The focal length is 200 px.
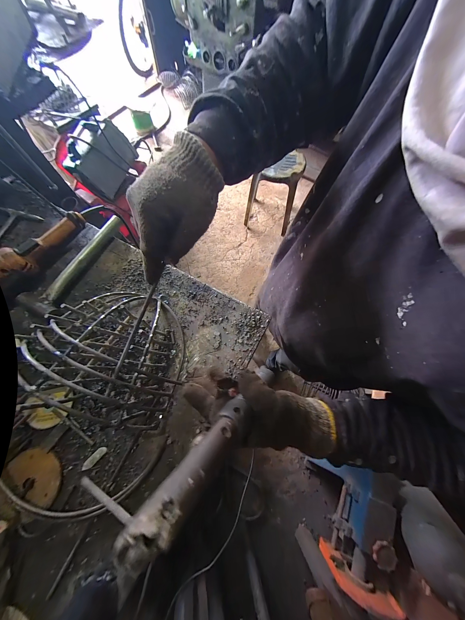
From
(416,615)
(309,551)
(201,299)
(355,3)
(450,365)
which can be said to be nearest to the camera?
(450,365)

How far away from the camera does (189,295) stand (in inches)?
15.27

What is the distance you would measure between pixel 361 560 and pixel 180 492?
1008 mm

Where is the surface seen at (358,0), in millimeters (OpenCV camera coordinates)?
(105, -258, 167)

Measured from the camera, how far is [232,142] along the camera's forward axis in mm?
205

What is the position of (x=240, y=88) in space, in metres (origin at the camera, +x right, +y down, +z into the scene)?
(0.007, -0.220, 0.199)

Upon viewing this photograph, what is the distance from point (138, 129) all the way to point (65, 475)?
2.510 metres

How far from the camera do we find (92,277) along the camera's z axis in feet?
1.335

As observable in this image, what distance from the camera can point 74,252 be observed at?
42.9cm

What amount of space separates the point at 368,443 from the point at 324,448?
0.156 ft

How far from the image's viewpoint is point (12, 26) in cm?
67.6

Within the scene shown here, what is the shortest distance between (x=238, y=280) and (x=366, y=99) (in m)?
1.243

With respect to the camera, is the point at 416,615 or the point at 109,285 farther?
the point at 416,615

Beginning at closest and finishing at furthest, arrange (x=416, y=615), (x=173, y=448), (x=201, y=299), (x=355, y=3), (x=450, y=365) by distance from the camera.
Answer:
1. (x=450, y=365)
2. (x=355, y=3)
3. (x=173, y=448)
4. (x=201, y=299)
5. (x=416, y=615)

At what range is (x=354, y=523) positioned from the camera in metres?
0.675

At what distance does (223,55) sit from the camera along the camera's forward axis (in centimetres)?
157.3

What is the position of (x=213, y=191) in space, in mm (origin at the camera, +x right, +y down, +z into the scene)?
(-20, -127, 216)

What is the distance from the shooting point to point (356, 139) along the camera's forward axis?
0.190 meters

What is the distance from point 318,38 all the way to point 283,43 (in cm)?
3.3

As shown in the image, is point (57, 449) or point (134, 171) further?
point (134, 171)

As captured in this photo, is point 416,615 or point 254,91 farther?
point 416,615

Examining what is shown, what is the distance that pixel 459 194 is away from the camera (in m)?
0.110

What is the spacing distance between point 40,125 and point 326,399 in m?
1.902
